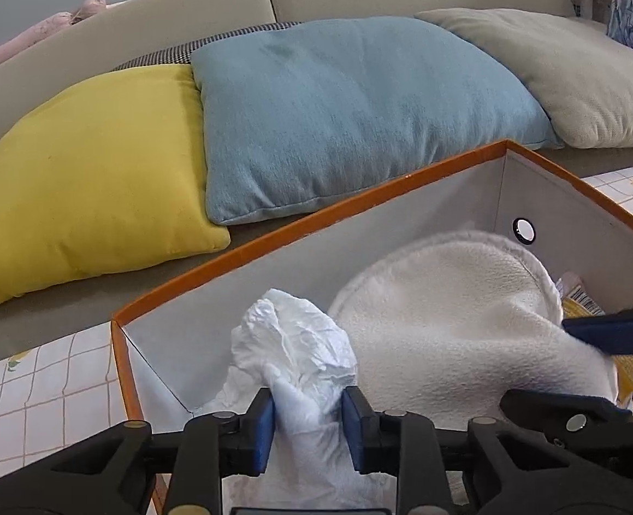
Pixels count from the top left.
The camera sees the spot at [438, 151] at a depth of 394 mm.
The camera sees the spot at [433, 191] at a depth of 261 mm.
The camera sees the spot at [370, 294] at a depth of 196 mm.
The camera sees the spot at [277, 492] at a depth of 123 mm.
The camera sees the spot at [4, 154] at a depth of 446 mm.
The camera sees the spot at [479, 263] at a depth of 189 mm.
